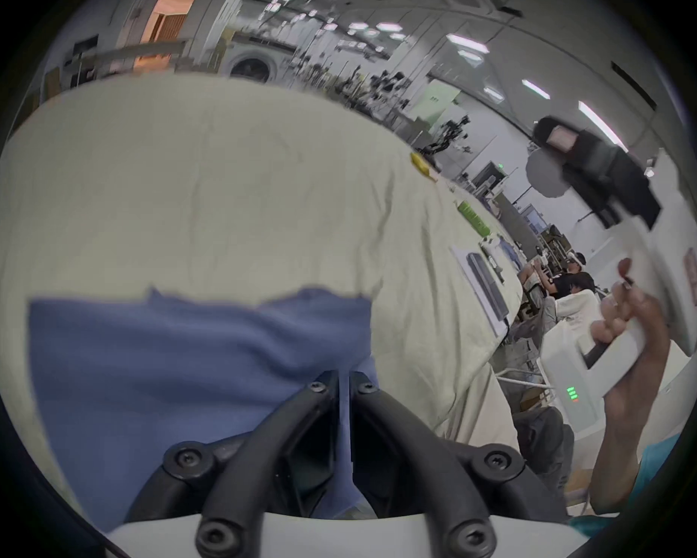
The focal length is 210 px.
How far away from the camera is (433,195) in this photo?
595 millimetres

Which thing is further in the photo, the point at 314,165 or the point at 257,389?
the point at 314,165

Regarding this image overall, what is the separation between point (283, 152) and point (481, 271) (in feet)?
1.51

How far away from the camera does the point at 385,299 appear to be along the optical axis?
0.764ft

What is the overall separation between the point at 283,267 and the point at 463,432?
14.35 inches

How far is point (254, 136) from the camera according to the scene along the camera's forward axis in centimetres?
28.2

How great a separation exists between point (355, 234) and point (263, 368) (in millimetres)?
201

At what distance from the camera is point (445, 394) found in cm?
20.5

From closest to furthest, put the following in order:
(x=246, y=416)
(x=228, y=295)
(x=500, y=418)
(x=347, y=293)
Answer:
(x=246, y=416) → (x=228, y=295) → (x=347, y=293) → (x=500, y=418)

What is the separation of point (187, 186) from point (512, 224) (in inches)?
149.53

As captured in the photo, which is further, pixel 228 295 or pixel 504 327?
pixel 504 327

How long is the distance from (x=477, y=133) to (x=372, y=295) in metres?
5.22

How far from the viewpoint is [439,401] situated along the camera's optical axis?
19.7 cm

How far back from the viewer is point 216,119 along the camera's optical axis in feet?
0.85

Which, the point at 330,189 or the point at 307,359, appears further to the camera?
the point at 330,189

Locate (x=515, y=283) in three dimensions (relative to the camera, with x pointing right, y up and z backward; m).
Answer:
(0.634, -0.015, -0.649)

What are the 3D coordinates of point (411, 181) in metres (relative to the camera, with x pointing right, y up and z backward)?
(0.180, 0.276, -0.548)

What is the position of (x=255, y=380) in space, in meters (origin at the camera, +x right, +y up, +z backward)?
(-0.053, -0.058, -0.106)

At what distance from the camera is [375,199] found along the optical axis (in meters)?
0.35

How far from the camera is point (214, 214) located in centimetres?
17.5

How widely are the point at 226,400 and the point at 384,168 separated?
1.815ft

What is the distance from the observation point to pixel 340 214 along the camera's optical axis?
0.907 ft

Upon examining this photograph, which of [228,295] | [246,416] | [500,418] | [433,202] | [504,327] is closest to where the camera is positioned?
[246,416]
